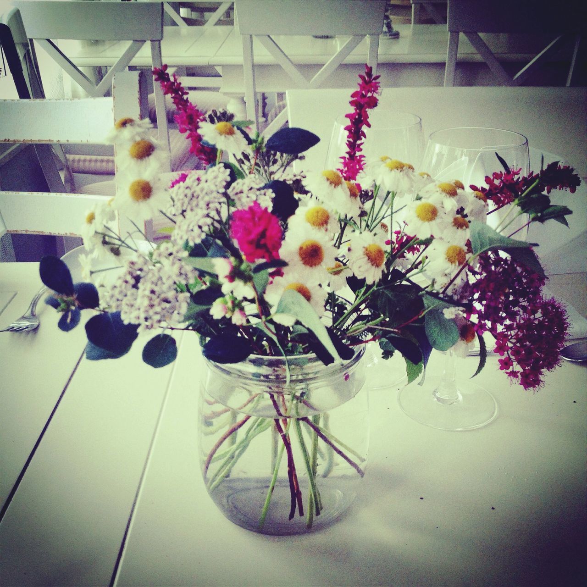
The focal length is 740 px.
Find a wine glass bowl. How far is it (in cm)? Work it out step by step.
Location: (473, 154)
Edges: (423, 157), (528, 150)
Apparent span = √((528 - 423)² + (157 - 150)²) = 105 px
Real span ≈ 8.4 cm
Depth = focal length · real span / apparent span = 740 · 8.4 / 105 = 59.2 cm
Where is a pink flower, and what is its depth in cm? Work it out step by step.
Location: (357, 124)
Edges: (348, 180), (370, 67)
Apparent span = √((370 - 348)² + (180 - 67)²) = 115 px
Real span ≈ 6.7 cm
Depth = focal length · real span / apparent span = 740 · 6.7 / 115 = 43.1 cm
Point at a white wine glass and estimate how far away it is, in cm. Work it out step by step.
Location: (381, 138)
Edges: (328, 145), (423, 134)
Apparent span = √((423 - 328)² + (145 - 134)²) = 96 px
Real span ≈ 7.8 cm
Depth = focal length · real span / apparent span = 740 · 7.8 / 96 = 60.1 cm
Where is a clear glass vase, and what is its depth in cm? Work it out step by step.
Location: (284, 440)
Edges: (259, 532), (307, 356)
Apparent span = √((307 - 259)² + (532 - 356)²) = 182 px
Real span ≈ 12.1 cm
Depth = focal length · real span / apparent span = 740 · 12.1 / 182 = 49.2 cm
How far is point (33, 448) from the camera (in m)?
0.57
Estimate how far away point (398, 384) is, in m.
0.64
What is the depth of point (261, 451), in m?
0.49
